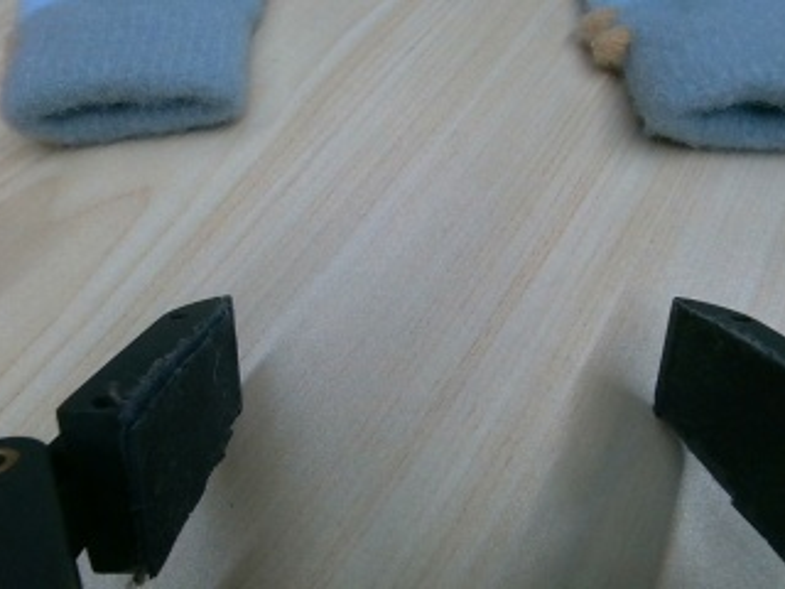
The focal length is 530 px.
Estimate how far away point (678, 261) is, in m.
0.119
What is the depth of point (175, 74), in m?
0.124
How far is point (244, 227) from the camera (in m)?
0.123
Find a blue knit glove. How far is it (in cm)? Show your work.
Position in the image: (126, 67)
Edge pixels: (8, 72), (246, 72)
Apparent span = 246 - 8 = 238 px
Real span ≈ 5.4 cm
Depth = focal length · real span / apparent span = 530 · 5.4 / 238 = 12.0 cm
